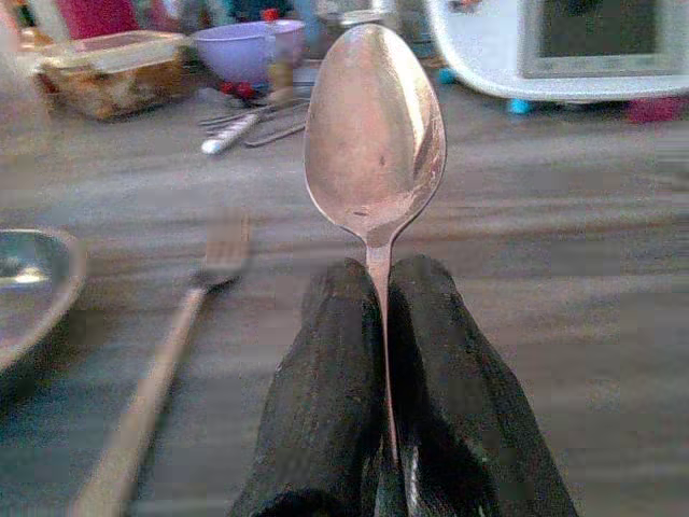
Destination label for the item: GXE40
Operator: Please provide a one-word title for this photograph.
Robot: Cutlery
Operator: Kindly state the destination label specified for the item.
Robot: GXE40
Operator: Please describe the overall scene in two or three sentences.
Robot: Two black gripper fingers hold a shiny metal spoon over a grey surface with a streaked pattern. A blurred fork and part of a metal dish are visible on the left. In the background are a purple bowl, a container with a brownish exterior, and a white object with a dark panel.
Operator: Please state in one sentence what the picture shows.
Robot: A gripper with two dark fingers holds a metal spoon upright above a grey, streaked surface on which a fork is lying.
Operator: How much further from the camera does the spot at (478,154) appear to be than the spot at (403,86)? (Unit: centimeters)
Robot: 19.5 cm
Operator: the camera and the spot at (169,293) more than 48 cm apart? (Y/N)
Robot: N
